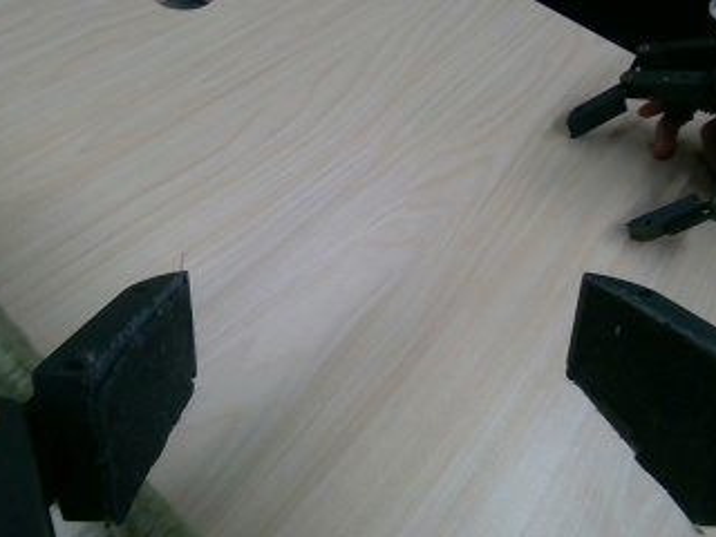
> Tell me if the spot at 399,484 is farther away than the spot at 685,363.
Yes
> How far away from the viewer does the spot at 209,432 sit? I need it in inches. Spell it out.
Nine inches
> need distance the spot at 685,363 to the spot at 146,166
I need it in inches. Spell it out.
Eleven inches
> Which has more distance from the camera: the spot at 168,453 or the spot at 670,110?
The spot at 670,110
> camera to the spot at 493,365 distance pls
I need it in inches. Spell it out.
Ten inches
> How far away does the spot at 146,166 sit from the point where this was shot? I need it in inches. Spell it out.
Eleven inches
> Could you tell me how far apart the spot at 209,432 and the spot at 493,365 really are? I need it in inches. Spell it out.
Six inches
